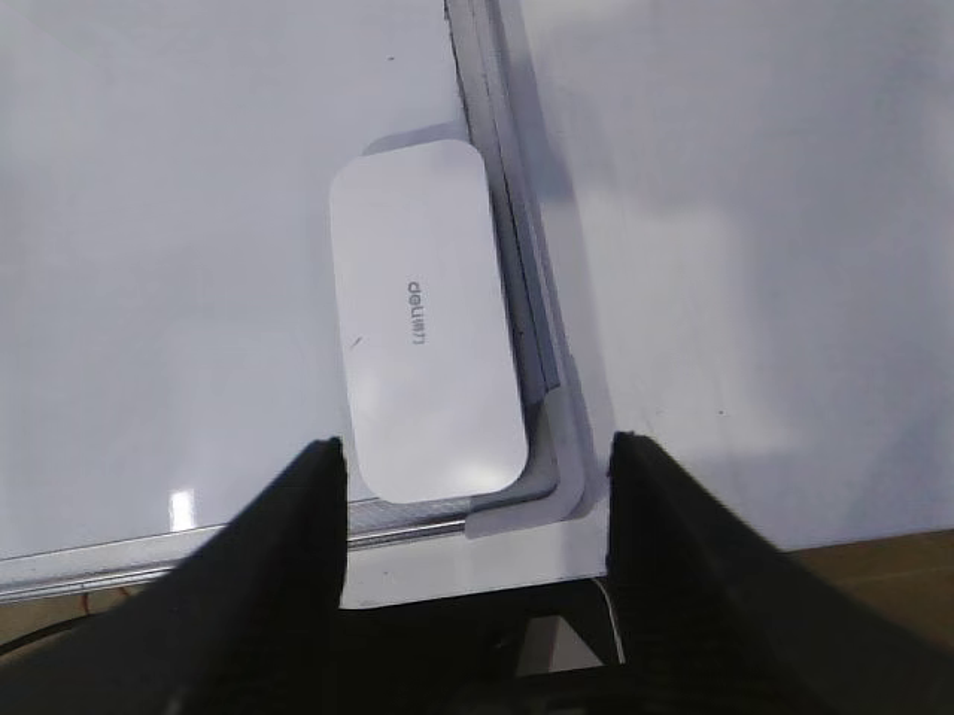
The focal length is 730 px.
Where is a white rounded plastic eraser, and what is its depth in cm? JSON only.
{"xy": [422, 316], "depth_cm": 25.7}
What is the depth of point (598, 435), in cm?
28.1
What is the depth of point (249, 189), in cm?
31.8
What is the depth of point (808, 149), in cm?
28.1
